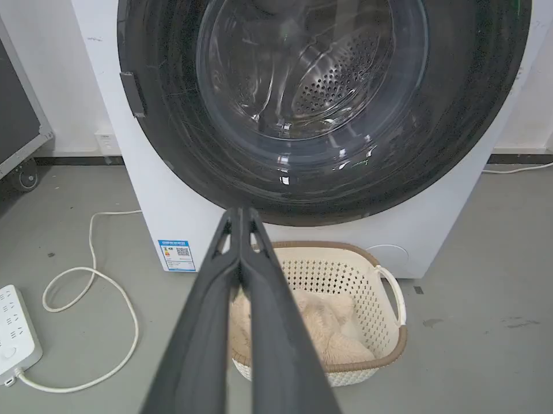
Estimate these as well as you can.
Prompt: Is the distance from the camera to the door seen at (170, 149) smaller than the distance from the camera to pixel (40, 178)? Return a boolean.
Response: true

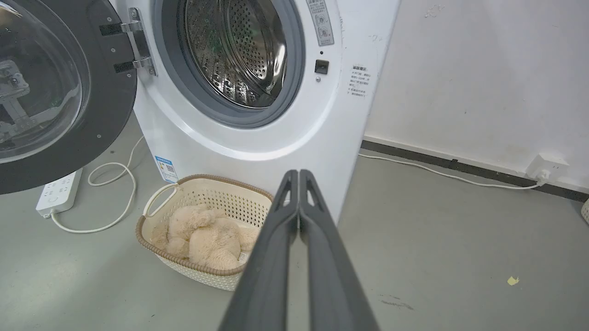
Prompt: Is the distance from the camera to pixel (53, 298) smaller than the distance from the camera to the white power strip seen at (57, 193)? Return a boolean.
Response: true

